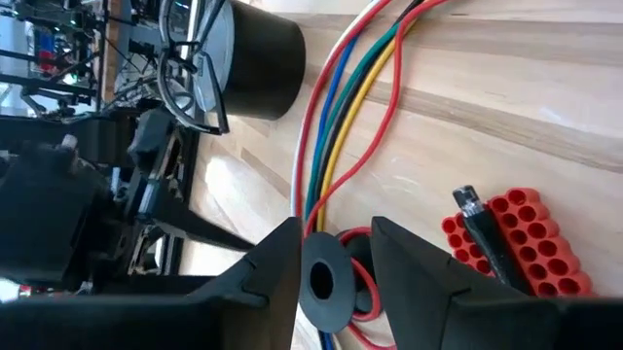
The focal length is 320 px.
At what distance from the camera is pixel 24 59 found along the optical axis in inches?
78.95

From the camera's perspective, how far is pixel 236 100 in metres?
0.281

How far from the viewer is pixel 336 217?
0.260 m

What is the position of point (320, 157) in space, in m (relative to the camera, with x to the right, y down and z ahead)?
(0.009, -0.013, 0.272)

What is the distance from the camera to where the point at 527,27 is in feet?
0.502

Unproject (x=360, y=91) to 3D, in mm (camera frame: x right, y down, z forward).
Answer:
(38, -60, 235)

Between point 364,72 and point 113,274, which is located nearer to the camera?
point 113,274

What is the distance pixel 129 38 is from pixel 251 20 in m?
1.794

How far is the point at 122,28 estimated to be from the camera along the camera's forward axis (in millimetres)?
1613

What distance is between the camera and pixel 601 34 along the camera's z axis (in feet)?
0.432

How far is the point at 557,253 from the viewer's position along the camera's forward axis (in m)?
0.131

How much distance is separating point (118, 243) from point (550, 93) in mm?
239

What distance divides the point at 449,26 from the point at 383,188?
0.109m

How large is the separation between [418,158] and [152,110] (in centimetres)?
17.9

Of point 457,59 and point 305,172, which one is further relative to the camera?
point 305,172

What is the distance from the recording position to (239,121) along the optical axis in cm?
41.0

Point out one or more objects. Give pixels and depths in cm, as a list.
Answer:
- small red block [515, 242]: 14.3 cm

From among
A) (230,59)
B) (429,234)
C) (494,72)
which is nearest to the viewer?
(494,72)
